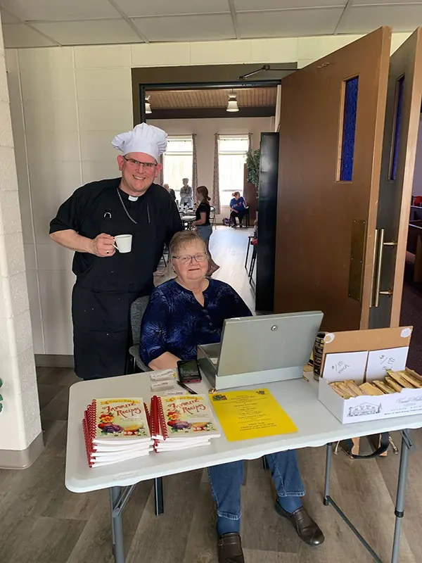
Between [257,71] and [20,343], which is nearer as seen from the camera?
[20,343]

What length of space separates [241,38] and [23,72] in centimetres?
149

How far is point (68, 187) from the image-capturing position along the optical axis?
10.6 ft

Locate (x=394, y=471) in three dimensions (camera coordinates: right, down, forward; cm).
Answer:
(94, 97, 228)

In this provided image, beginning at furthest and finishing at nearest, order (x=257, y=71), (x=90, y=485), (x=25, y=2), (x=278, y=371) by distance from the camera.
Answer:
(x=257, y=71)
(x=25, y=2)
(x=278, y=371)
(x=90, y=485)

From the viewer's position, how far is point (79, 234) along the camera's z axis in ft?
7.56

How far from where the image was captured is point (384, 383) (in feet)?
4.86

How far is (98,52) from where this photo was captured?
3.00 m

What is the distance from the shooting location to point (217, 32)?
2.72 meters

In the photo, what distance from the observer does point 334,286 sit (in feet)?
7.82

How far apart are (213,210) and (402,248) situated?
10743 mm

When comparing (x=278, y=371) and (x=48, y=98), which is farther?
(x=48, y=98)

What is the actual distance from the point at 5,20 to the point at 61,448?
2398 mm

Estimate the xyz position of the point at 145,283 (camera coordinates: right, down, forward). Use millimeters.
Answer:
(-350, 9, 2400)

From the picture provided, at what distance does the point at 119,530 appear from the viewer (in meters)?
1.24

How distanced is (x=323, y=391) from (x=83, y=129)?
2.55 metres

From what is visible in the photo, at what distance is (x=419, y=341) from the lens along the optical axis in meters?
4.00

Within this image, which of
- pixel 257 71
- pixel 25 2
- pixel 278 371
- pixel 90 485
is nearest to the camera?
pixel 90 485

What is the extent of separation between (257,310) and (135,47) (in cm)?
293

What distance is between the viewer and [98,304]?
2359 millimetres

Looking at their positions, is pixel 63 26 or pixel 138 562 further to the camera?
pixel 63 26

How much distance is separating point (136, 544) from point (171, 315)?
93 cm

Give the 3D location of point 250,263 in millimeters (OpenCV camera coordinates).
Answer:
(681, -307, 7652)
